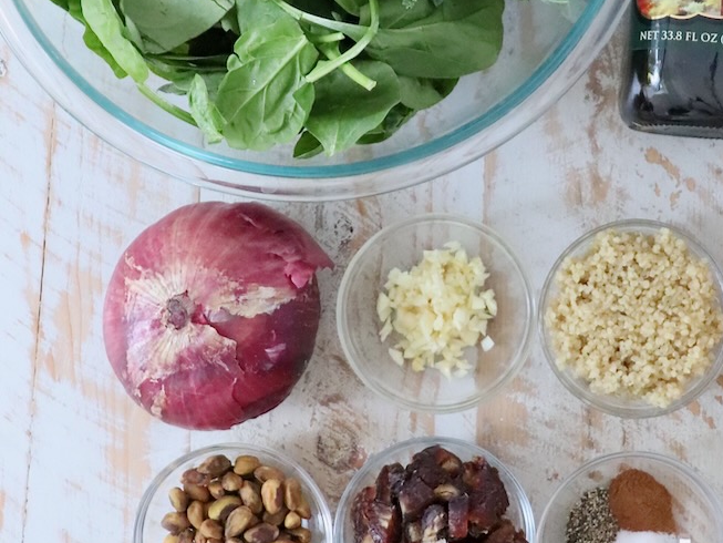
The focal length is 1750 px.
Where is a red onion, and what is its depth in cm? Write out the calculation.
Location: (213, 314)
Edges: (147, 410), (281, 214)
Size in the image = sqrt((281 - 147)^2 + (410 - 214)^2) = 237 px
Real size ≈ 12.2 cm
Depth = focal length * real size / size in the image = 1750 * 12.2 / 237 = 90.1 cm
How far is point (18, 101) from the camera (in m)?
0.95
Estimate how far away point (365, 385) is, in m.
0.95
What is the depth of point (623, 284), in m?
0.92
